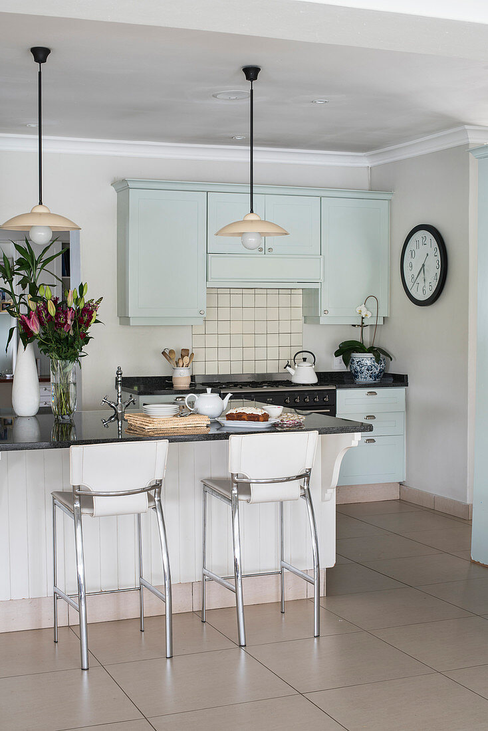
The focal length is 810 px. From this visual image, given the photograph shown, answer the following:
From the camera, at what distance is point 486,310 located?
14.7 feet

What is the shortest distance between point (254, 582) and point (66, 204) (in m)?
3.23

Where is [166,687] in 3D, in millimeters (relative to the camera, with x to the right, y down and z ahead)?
(-295, 1228, 3074)

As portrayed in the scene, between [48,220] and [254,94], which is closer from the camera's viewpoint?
[48,220]

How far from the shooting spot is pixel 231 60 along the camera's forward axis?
4.00 meters

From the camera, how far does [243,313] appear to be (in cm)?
648

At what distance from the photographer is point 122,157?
601 centimetres

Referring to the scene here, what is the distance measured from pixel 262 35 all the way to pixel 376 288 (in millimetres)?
3868

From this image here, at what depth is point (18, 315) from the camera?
12.6ft

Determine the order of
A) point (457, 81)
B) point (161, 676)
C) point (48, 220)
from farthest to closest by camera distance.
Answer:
1. point (457, 81)
2. point (48, 220)
3. point (161, 676)

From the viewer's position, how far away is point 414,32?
272cm

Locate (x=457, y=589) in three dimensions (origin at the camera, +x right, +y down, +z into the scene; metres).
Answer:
(1.12, 1.17, 4.23)

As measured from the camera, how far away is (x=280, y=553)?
13.2 ft

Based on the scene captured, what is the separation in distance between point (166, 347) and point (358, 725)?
385cm

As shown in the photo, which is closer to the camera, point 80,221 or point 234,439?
point 234,439

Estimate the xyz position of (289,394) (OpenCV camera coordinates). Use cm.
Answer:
(34, 21, 595)

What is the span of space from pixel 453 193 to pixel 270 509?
292 cm

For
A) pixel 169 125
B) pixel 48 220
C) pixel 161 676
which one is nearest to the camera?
pixel 161 676

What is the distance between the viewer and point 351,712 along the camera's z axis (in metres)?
2.87

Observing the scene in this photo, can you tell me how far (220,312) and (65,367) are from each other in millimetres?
2685

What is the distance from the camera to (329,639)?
3.56 meters

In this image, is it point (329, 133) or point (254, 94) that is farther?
point (329, 133)

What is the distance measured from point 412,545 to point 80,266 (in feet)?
10.1
